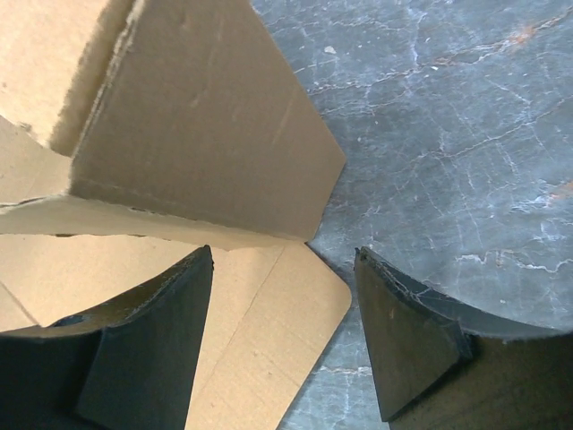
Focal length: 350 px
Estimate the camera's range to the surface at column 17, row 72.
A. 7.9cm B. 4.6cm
A. 7.9cm
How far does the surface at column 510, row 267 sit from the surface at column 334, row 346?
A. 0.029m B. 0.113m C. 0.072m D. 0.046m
B. 0.113m
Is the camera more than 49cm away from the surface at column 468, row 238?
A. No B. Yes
A. No
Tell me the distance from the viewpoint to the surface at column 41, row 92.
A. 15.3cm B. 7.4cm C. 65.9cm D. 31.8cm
B. 7.4cm
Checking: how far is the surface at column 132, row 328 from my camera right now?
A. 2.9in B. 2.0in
A. 2.9in
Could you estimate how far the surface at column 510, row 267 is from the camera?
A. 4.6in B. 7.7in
B. 7.7in
